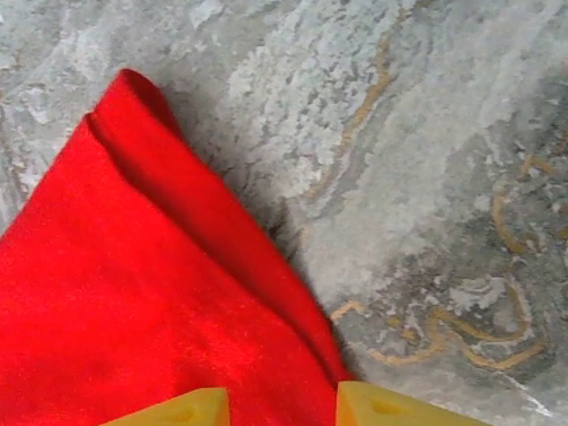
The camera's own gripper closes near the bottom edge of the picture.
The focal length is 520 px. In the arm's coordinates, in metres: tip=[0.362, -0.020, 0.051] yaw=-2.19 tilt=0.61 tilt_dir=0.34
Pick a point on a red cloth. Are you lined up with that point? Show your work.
Red cloth: pixel (134, 289)
Spot straight below the gripper: (357, 345)
Error right in the image ≈ -0.066 m
Error up in the image ≈ 0.008 m
Image right, in the arm's axes = (cos(yaw), sin(yaw)) = (cos(-2.19), sin(-2.19)) = (-0.580, -0.814)
Image up, in the arm's axes = (-sin(yaw), cos(yaw)) = (0.814, -0.580)
Move = error right × image right + error up × image up = -0.066 × (-0.580, -0.814) + 0.008 × (0.814, -0.580) = (0.045, 0.049) m
Goal = tip + move = (0.362, -0.020) + (0.045, 0.049) = (0.407, 0.029) m
Distance to move = √(0.045² + 0.049²) = 0.067 m
Lined up (within 0.02 m)? 0.067 ≥ 0.02, so no
